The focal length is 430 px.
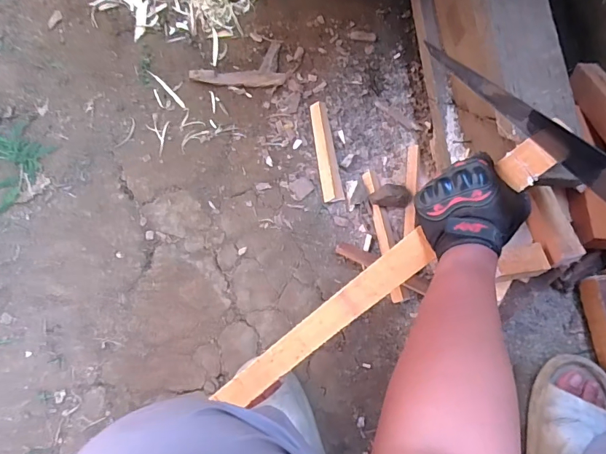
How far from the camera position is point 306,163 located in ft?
2.467

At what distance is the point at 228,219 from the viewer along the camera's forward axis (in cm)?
74.9

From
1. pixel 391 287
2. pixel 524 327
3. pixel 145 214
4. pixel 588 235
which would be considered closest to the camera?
pixel 391 287

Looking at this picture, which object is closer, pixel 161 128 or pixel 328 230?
pixel 328 230

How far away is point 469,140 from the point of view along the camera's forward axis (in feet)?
2.021

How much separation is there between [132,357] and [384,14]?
2.436ft

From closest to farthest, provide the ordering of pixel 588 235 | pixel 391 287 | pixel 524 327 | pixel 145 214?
pixel 391 287
pixel 588 235
pixel 524 327
pixel 145 214

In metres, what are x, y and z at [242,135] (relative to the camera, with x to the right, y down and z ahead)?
(-0.106, -0.164, 0.781)

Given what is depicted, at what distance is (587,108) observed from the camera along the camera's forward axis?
66.2 centimetres

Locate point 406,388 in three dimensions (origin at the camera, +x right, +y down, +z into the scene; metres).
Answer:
(0.073, 0.114, 0.296)

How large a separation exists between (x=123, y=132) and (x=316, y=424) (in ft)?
1.986

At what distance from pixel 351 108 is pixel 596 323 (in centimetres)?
53.2

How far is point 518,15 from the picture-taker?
0.542m

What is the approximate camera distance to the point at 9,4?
869mm

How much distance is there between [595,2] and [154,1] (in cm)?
77.1

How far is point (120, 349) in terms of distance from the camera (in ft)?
2.355

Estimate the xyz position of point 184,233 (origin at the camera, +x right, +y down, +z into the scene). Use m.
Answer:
(-0.199, 0.012, 0.750)

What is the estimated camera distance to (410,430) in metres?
0.266

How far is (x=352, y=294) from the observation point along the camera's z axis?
0.524m

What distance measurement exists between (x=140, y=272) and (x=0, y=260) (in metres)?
0.240

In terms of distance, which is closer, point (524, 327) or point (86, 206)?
point (524, 327)

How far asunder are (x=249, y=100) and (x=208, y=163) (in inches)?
5.43
